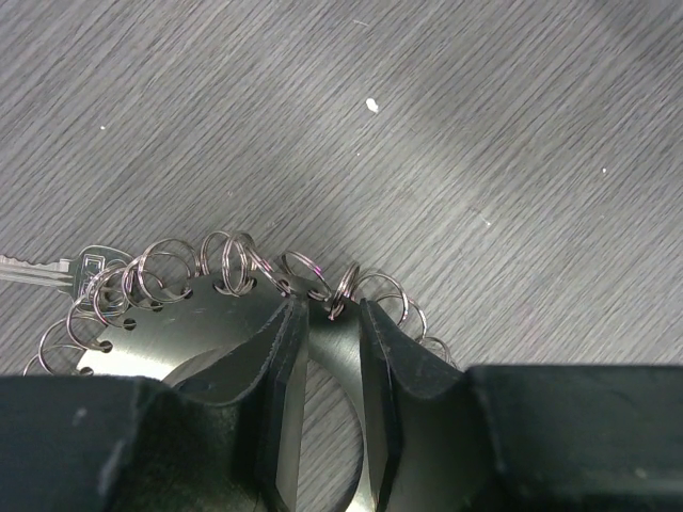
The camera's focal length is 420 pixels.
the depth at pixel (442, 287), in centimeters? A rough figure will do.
16 cm
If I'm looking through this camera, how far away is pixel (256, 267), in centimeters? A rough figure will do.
15 cm
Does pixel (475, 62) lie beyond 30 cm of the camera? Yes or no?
no
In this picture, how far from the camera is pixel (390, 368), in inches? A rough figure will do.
3 in
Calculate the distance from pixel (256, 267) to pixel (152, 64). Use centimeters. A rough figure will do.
8 cm
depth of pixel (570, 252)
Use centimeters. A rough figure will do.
17 cm
